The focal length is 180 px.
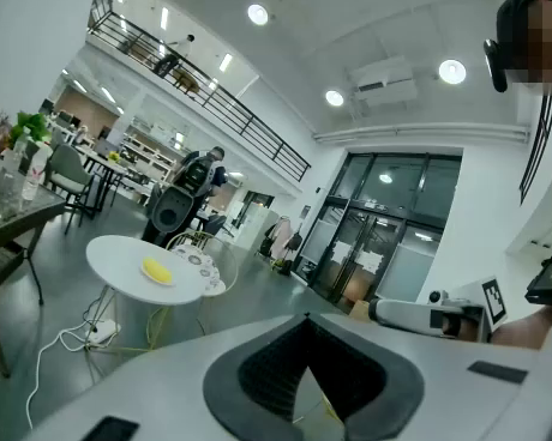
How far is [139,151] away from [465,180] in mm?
7443

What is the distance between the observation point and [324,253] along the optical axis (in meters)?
4.775

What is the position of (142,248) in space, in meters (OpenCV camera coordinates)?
(-0.642, 0.129, 0.780)

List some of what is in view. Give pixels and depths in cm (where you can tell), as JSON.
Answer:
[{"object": "round desk", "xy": [117, 263]}, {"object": "yellow corn cob", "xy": [157, 270], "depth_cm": 62.3}]

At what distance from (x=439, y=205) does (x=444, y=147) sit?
146.4cm

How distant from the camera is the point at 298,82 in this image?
4842 millimetres

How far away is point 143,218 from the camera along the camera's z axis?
130.10 inches

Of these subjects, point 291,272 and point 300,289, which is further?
point 291,272

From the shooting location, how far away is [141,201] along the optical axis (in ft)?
13.829

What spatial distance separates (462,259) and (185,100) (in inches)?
267.73

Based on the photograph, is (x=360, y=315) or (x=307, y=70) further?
(x=307, y=70)

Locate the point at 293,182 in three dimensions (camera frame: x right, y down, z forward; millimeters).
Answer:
(575, -1290, 6064)

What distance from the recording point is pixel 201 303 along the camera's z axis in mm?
1817

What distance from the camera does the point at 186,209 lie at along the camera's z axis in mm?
1818

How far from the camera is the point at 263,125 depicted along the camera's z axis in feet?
17.253

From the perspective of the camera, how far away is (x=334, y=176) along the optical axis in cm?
557.6

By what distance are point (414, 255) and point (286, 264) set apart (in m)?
3.260

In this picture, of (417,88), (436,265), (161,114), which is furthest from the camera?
(161,114)
